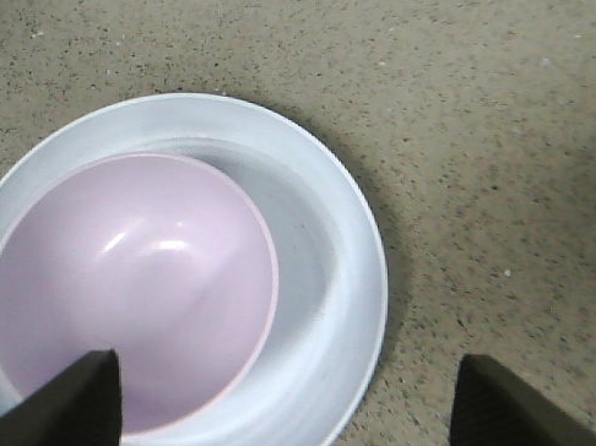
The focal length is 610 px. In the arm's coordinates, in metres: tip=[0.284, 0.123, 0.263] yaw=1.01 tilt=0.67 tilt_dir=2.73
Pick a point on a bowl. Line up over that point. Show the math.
Bowl: at (142, 259)
Going straight down, the gripper lands at: (326, 412)
Offset right in the image: about -0.099 m
Offset up in the image: about 0.078 m
Image right, in the arm's axes = (cos(yaw), sin(yaw)) = (cos(1.01), sin(1.01)) = (0.532, 0.847)
Image up, in the arm's axes = (-sin(yaw), cos(yaw)) = (-0.847, 0.532)
Move = offset right * image right + offset up * image up = -0.099 * (0.532, 0.847) + 0.078 * (-0.847, 0.532) = (-0.119, -0.042) m
Target = tip + move = (0.284, 0.123) + (-0.119, -0.042) = (0.165, 0.081) m
Length of the move = sqrt((-0.119)^2 + (-0.042)^2) = 0.126 m
Lined up already (within 0.02 m)? 0.126 >= 0.02, so no
